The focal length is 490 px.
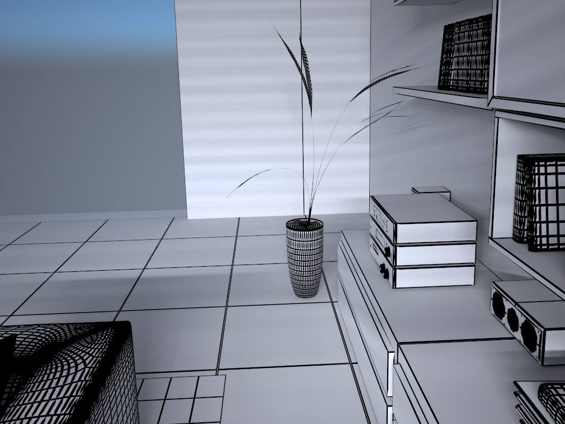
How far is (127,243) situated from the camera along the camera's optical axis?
395 centimetres

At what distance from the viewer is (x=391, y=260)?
6.50ft

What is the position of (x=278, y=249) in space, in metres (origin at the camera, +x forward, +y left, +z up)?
(3.75, 0.03, -0.27)

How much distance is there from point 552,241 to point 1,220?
469 cm

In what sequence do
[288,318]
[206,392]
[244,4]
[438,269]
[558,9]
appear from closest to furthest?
1. [558,9]
2. [438,269]
3. [206,392]
4. [288,318]
5. [244,4]

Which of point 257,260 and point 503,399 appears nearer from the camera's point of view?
point 503,399

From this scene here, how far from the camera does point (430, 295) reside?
6.41 feet

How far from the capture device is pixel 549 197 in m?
1.38

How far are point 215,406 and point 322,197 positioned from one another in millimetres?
2698

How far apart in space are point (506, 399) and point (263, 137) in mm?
3288

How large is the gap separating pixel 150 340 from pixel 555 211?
6.41ft

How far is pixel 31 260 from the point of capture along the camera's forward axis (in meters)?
3.65

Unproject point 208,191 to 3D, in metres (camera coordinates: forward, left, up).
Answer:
(4.47, 0.67, 0.19)

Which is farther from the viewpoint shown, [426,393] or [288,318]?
[288,318]

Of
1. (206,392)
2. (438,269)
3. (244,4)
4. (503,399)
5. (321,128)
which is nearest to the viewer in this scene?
(503,399)

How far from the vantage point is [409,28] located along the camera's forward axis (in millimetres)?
3059

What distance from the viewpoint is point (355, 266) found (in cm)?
233

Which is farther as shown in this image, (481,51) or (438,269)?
(438,269)

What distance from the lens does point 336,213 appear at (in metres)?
4.58

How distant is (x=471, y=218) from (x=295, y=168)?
2.59 meters

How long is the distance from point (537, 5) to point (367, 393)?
155 cm

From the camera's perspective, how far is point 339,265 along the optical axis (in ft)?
8.84

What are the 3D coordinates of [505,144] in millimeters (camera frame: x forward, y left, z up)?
(1434, -652, 198)
